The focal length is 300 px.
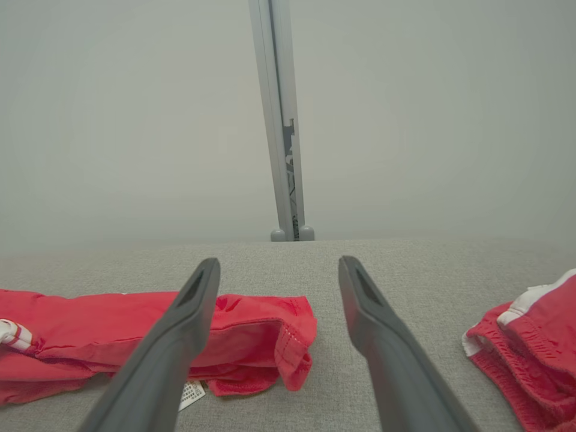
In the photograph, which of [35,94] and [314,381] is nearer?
[314,381]

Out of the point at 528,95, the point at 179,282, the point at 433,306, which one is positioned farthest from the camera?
the point at 528,95

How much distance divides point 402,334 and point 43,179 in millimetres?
975

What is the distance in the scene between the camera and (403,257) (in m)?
0.390

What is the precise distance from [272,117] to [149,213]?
0.412 metres

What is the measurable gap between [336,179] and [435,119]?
0.232 metres

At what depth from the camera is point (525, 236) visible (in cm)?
71.5

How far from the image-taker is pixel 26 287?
39.8cm

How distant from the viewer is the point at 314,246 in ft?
1.463

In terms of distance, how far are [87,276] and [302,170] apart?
0.482 meters

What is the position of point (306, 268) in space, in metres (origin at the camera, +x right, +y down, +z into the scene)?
(0.024, 0.068, 0.379)

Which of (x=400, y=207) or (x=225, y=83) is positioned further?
(x=400, y=207)

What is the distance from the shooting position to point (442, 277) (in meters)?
0.342

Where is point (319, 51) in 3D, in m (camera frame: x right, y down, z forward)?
(0.060, -0.318, 0.600)

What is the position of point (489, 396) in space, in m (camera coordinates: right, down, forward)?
(0.148, 0.132, 0.208)

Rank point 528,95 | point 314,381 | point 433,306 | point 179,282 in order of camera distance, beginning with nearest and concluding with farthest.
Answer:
point 314,381 → point 433,306 → point 179,282 → point 528,95

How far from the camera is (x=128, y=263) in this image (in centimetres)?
43.6

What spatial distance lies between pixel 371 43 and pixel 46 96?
2.359 feet

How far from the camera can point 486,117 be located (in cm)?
61.8

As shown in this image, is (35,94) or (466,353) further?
(35,94)

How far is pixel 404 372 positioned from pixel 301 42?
2.127 ft

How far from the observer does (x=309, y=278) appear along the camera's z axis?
35.9 cm

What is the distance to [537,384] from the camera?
0.639 ft
